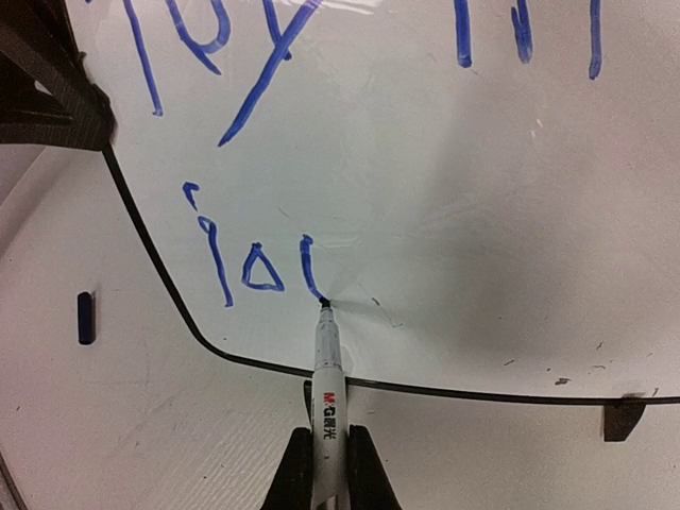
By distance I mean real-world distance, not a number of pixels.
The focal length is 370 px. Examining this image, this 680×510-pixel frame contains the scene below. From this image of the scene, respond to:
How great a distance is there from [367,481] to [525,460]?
137mm

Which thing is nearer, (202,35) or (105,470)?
(202,35)

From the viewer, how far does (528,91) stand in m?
0.08

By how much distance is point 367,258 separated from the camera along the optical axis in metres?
0.12

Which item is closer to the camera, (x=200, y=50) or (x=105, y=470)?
(x=200, y=50)

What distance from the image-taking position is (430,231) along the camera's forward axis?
0.366ft

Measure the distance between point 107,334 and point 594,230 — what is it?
0.986 ft

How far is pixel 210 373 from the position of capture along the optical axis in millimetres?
211

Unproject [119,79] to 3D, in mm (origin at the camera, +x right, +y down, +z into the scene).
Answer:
(-72, -61, 99)

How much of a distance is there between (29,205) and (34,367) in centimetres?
23.8

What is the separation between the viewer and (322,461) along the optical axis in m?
0.08

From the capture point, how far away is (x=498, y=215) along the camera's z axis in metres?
0.10

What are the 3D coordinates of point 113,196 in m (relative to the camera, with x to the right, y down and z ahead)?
(-0.216, -0.062, 0.313)

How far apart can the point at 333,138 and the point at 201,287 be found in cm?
9.7

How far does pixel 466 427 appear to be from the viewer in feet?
0.55

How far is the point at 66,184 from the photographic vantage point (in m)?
0.35

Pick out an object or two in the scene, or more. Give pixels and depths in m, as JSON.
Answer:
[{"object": "small dark blue marker cap", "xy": [85, 317], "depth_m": 0.246}, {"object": "white marker", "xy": [327, 388], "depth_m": 0.103}, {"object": "fresh stroke", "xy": [248, 267], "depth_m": 0.143}]
